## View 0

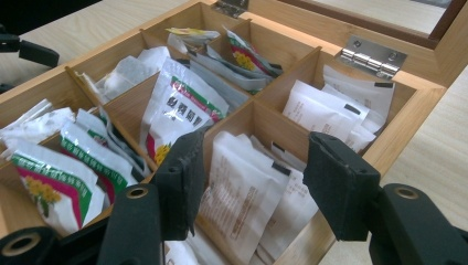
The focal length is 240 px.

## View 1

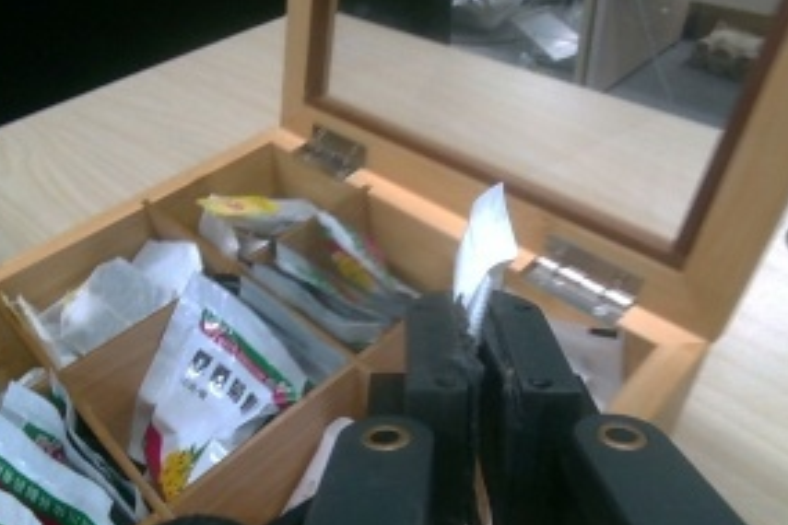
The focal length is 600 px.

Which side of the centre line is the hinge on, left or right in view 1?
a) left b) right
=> b
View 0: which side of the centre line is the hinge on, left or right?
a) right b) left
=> a
